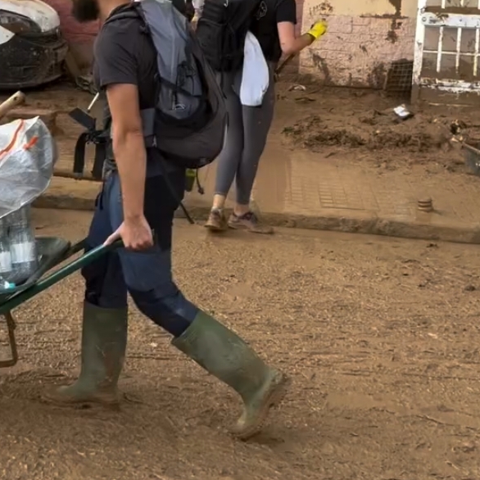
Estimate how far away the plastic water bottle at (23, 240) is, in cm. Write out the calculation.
Edge pixels: (19, 209), (25, 281)
Real size ≈ 25.4 cm
Size in pixels = √((25 − 19)² + (281 − 209)²) = 72 px
Focal length ≈ 990 px
Distance = focal length × real size / size in pixels = 990 × 25.4 / 72 = 349.2 cm
